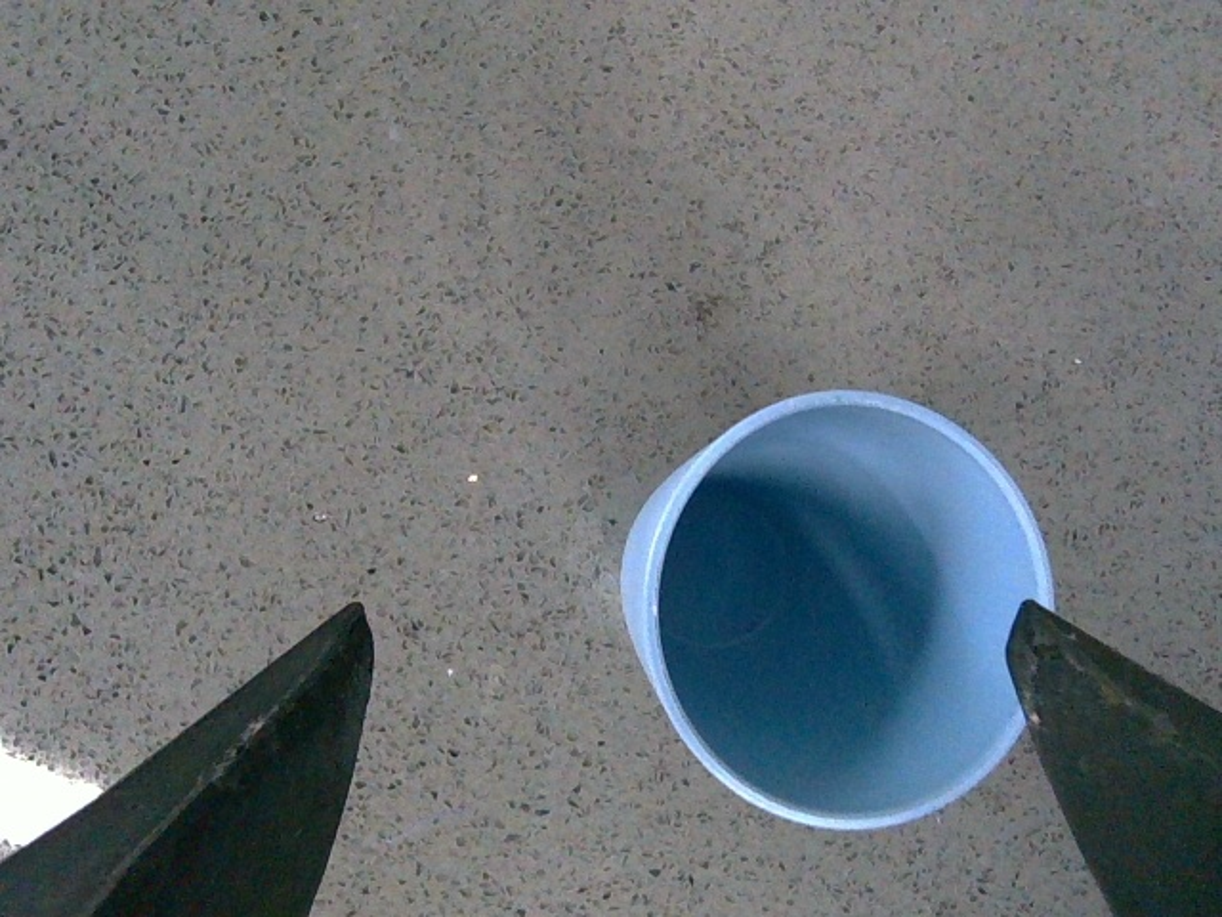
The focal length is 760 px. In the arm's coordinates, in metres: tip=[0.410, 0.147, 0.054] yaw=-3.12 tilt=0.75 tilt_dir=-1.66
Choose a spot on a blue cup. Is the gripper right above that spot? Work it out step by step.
Blue cup: pixel (825, 581)
Where the gripper would land: (640, 632)
Gap right in the picture ≈ 0.069 m
Gap up in the picture ≈ 0.018 m
Picture right, in the arm's axes = (cos(yaw), sin(yaw)) = (cos(-3.12), sin(-3.12)) = (-1.000, -0.022)
Picture up, in the arm's axes = (-sin(yaw), cos(yaw)) = (0.022, -1.000)
Move = gap right * picture right + gap up * picture up = 0.069 * (-1.000, -0.022) + 0.018 * (0.022, -1.000) = (-0.069, -0.020) m
New position = tip + move = (0.410, 0.147) + (-0.069, -0.020) = (0.341, 0.127) m
Length of the move = sqrt((-0.069)^2 + (-0.020)^2) = 0.072 m
Lined up (within 0.02 m)? 0.072 >= 0.02, so no
